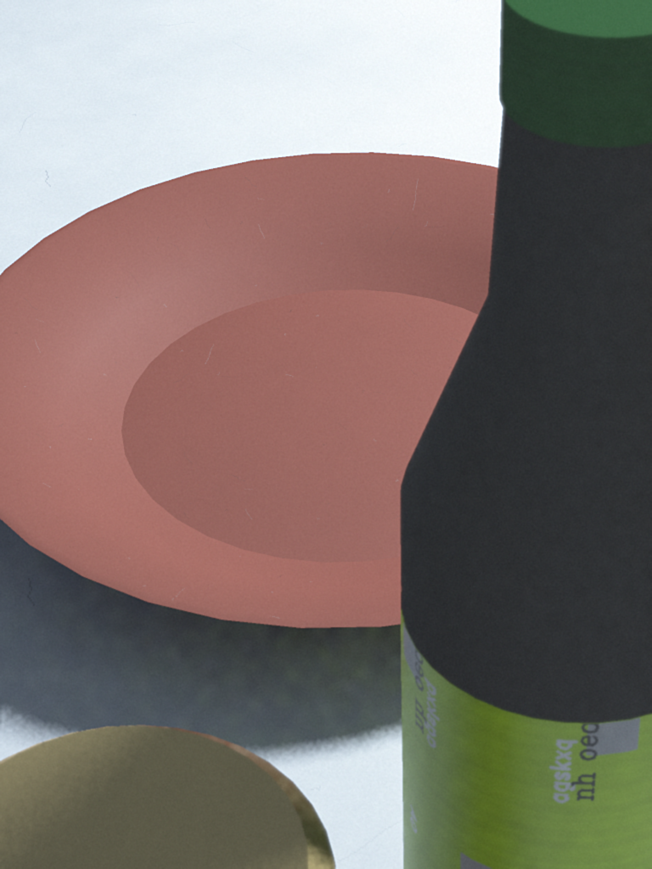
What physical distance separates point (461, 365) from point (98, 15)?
19.67 inches

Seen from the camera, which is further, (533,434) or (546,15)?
(533,434)

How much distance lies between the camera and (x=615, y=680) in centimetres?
33.6

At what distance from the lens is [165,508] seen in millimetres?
561

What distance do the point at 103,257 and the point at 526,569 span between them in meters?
0.329

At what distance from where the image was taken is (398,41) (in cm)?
77.5

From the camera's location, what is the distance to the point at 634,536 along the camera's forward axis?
32.4 cm

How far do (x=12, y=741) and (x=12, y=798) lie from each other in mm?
180

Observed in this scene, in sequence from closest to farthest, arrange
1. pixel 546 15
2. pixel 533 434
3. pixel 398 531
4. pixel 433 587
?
pixel 546 15
pixel 533 434
pixel 433 587
pixel 398 531

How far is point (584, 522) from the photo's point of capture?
322 mm

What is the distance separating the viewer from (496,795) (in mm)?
358

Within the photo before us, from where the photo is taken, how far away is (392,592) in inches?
20.34

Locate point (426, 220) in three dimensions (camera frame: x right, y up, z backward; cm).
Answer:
(3.1, 6.6, -65.0)

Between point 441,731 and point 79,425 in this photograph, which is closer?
point 441,731

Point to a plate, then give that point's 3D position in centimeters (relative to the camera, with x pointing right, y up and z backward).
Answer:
(241, 379), at (-2.4, 1.6, -60.5)

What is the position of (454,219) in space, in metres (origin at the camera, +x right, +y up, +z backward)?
(0.040, 0.067, -0.648)

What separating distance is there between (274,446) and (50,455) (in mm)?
62

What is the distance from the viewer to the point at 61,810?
0.321 m
